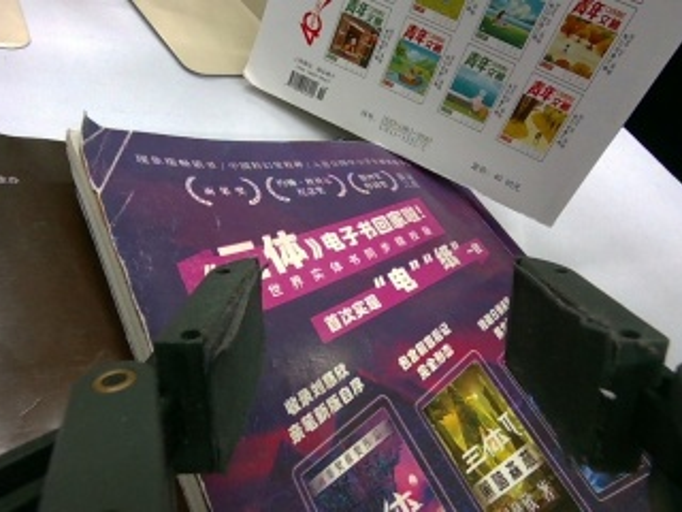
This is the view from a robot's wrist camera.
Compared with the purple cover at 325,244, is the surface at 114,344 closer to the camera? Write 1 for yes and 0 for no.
1
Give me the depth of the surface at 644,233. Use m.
Looks like 0.379 meters.
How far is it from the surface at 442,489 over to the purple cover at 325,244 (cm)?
approx 9.3 centimeters
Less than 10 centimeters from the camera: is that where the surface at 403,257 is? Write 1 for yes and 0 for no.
0
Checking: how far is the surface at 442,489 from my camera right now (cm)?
Estimated at 13.5 centimeters.
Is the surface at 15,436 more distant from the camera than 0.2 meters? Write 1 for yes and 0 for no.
0
